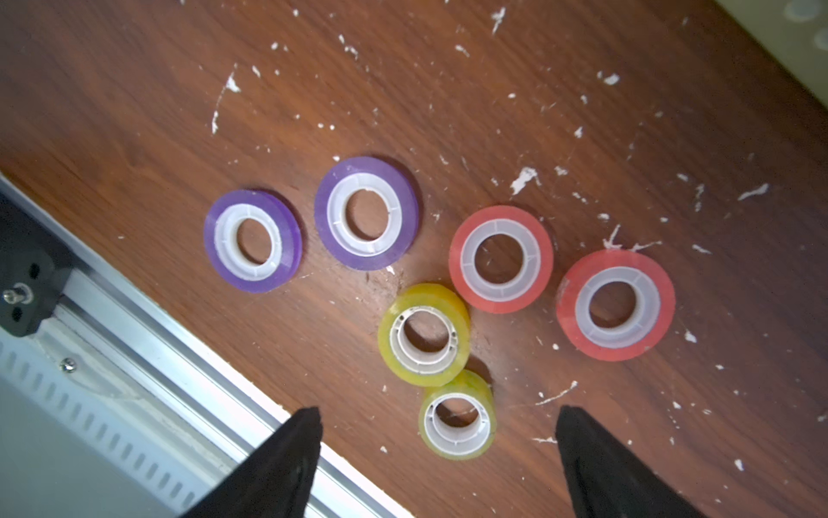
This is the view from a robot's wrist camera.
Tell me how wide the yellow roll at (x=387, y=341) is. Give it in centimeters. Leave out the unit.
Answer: 4.9
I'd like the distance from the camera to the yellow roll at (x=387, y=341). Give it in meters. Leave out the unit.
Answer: 0.155
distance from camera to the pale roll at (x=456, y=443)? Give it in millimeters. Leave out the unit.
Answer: 165
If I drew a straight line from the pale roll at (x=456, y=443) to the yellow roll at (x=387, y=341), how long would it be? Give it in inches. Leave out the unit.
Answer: 2.7
